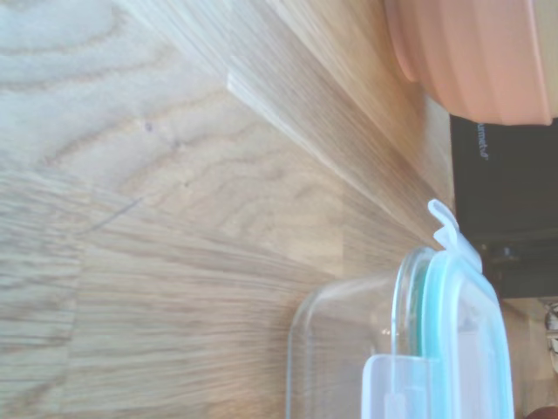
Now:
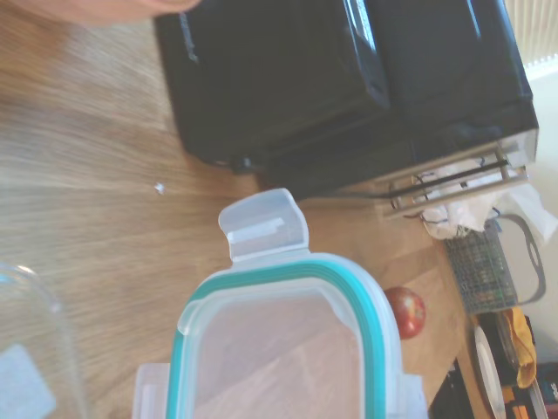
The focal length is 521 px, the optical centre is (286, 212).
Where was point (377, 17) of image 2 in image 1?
out of view
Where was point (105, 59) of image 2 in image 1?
[434, 144]
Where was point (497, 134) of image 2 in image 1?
out of view
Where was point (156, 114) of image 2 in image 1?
[448, 194]
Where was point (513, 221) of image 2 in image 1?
out of view
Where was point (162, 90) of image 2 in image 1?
[451, 175]
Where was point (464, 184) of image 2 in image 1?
out of view
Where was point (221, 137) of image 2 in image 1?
[498, 224]
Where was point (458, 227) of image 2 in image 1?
out of view
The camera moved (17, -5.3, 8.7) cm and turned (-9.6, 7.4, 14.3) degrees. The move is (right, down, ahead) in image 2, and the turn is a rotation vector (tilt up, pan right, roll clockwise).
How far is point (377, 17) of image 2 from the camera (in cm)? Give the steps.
In image 1: out of view, so can't triangulate
Estimated depth ≈ 47.0 cm
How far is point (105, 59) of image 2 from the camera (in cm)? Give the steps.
In image 1: (434, 144)
Lens distortion: small
Corrected for the turn = (434, 144) rotated by (9.6, -7.4, -14.3) degrees = (336, 29)
Shift in x = 336 − 105 = 231 px
Pixels from centre = 336 − 286 = 50 px
Depth = (focal length × move right − pixels from centre × move ahead) ÷ shift = (521 × 17 − 50 × 8.7) ÷ 231 = (8857 − 435) ÷ 231 = 8422 ÷ 231 = 36.5 cm
